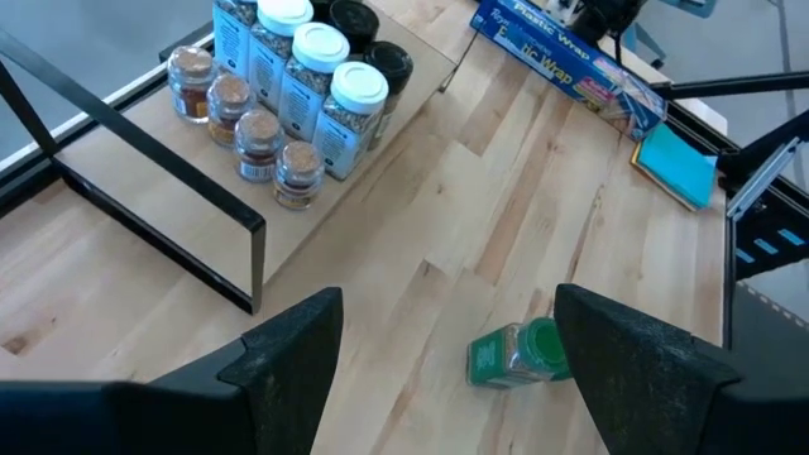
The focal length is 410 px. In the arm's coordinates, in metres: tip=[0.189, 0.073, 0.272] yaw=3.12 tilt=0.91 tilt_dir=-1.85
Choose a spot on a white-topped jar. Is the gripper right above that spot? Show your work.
White-topped jar: at (355, 101)
Where the gripper would land: (315, 413)
Offset right in the image ≈ -0.010 m, after correcting for the viewing angle (in raw pixels, the point is right of the landing spot)
Offset up in the image ≈ 0.207 m
Image right, in the arm's axes = (cos(yaw), sin(yaw)) = (cos(3.12), sin(3.12)) = (-1.000, 0.022)
Image up, in the arm's axes = (-sin(yaw), cos(yaw)) = (-0.022, -1.000)
Move = offset right * image right + offset up * image up = -0.010 * (-1.000, 0.022) + 0.207 * (-0.022, -1.000) = (0.005, -0.207) m
Target = tip + move = (0.189, 0.073) + (0.005, -0.207) = (0.194, -0.134) m
Length of the move = sqrt(0.005^2 + (-0.207)^2) = 0.207 m
Lined up (within 0.02 m)? 0.207 >= 0.02, so no
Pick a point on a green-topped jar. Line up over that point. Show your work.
Green-topped jar: at (518, 358)
Where the gripper would land: (315, 413)
Offset right in the image ≈ 0.148 m
Offset up in the image ≈ 0.036 m
Image right, in the arm's axes = (cos(yaw), sin(yaw)) = (cos(3.12), sin(3.12)) = (-1.000, 0.022)
Image up, in the arm's axes = (-sin(yaw), cos(yaw)) = (-0.022, -1.000)
Move = offset right * image right + offset up * image up = 0.148 * (-1.000, 0.022) + 0.036 * (-0.022, -1.000) = (-0.149, -0.033) m
Target = tip + move = (0.189, 0.073) + (-0.149, -0.033) = (0.040, 0.040) m
Length of the move = sqrt((-0.149)^2 + (-0.033)^2) = 0.153 m
Lined up already (within 0.02 m)? 0.153 >= 0.02, so no
